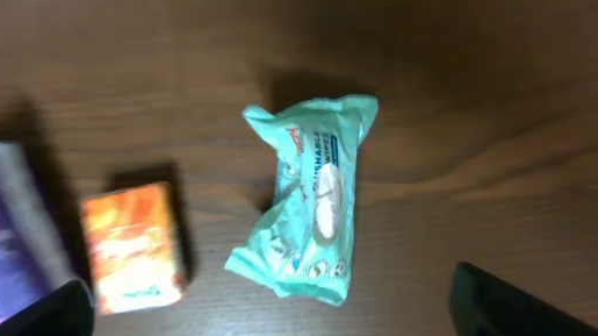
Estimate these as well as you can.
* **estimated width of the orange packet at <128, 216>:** 0.054 m
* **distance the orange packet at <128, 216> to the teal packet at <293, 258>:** 0.101 m
